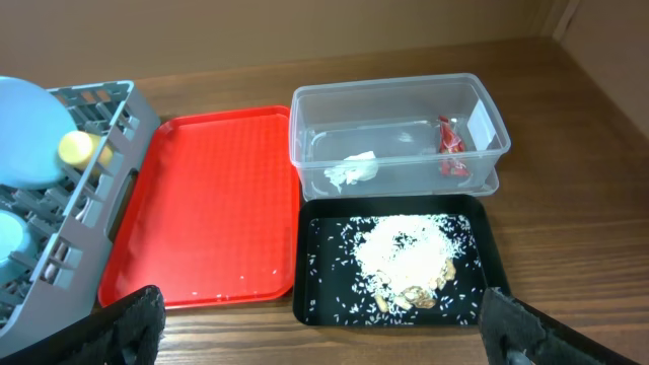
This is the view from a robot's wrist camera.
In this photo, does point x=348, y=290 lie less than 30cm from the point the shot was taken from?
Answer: no
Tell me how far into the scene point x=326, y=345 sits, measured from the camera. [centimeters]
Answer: 40.8cm
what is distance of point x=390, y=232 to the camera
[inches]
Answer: 19.3in
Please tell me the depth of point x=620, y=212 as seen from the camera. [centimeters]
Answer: 47.8cm
